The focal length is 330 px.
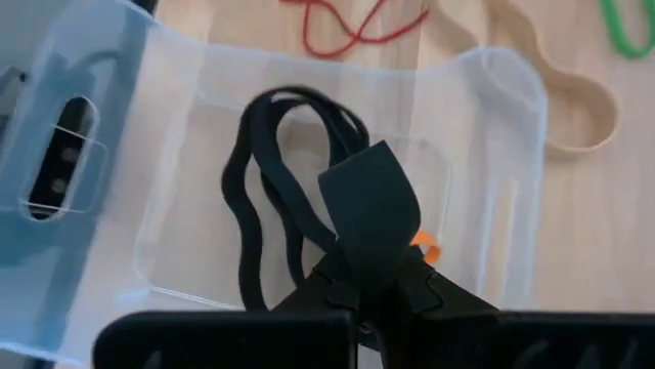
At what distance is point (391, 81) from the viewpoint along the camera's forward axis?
203 mm

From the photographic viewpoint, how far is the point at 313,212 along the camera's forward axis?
0.17m

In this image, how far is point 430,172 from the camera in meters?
0.19

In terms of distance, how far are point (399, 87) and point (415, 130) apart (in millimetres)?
29

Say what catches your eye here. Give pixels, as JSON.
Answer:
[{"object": "black rubber band", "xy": [268, 195]}]

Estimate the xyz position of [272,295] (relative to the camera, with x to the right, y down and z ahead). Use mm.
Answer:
(-31, 60, 183)

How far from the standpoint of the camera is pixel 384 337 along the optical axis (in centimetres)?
8.1

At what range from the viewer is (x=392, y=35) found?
0.21 meters

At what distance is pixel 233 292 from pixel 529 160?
183 millimetres

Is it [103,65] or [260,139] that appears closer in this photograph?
[260,139]

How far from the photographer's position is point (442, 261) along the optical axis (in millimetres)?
180

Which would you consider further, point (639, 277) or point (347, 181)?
point (639, 277)

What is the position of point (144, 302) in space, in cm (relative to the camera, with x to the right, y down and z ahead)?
(-10.5, 6.6, 18.8)

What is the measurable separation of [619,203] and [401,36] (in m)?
0.16

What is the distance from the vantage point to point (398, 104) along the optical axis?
200 mm

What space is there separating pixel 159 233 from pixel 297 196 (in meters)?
0.09

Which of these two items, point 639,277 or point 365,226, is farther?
point 639,277

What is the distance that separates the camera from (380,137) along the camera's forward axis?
0.20 meters
